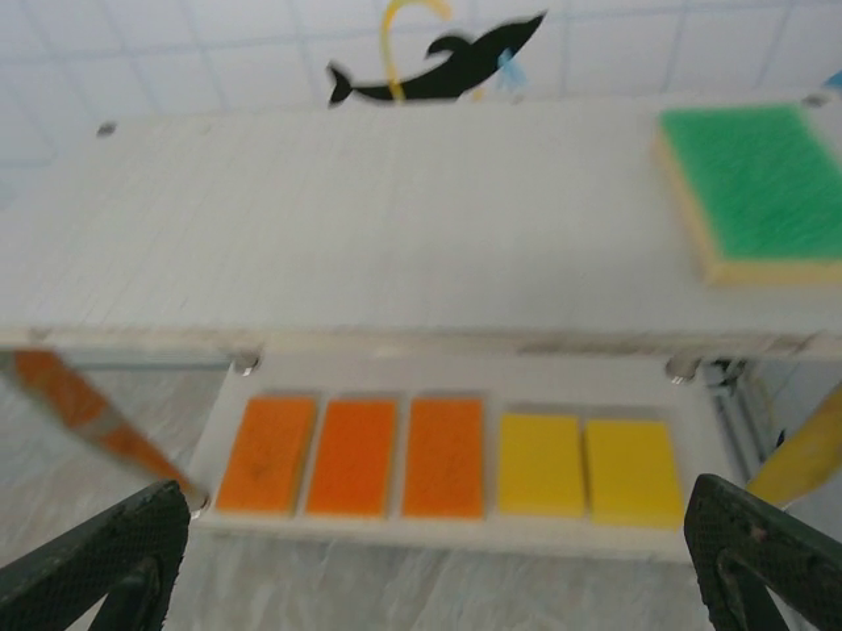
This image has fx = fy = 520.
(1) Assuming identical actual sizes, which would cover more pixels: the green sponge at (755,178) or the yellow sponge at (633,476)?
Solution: the green sponge
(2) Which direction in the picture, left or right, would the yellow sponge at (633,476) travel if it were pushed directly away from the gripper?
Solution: right
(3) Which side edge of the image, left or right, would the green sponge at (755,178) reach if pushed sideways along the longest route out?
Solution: left
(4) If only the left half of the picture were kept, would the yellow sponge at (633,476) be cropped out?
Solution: yes
